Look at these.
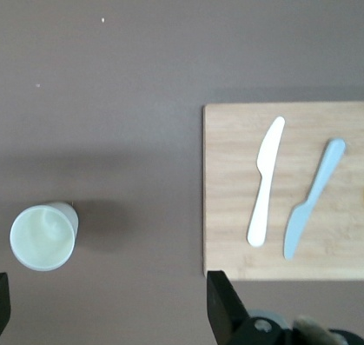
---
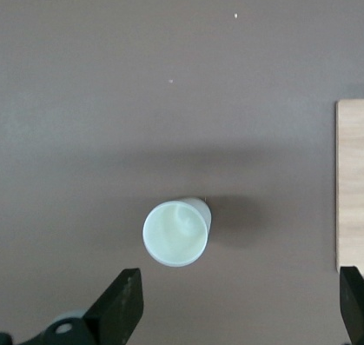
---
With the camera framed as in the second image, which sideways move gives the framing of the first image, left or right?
Right.
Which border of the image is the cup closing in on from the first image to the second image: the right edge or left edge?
Right edge.
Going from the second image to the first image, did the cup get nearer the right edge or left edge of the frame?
Left edge.
